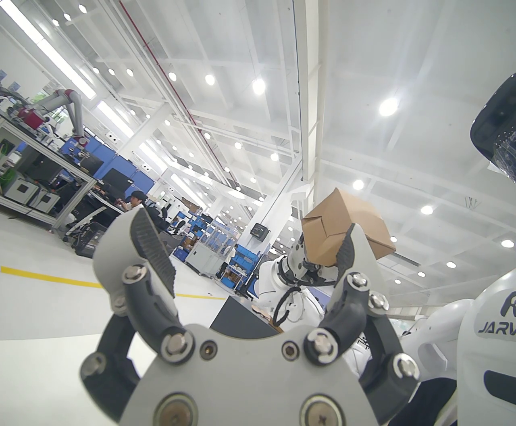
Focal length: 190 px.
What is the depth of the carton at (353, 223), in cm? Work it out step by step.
Real size ≈ 10.7 cm
Edges: (303, 232), (382, 219)
Size in pixels = √((382 - 303)² + (232 - 219)²) = 80 px
Depth = focal length · real size / size in pixels = 190 · 10.7 / 80 = 25.4 cm
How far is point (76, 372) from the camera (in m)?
0.420
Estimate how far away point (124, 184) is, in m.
2.786
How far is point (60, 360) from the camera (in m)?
0.420
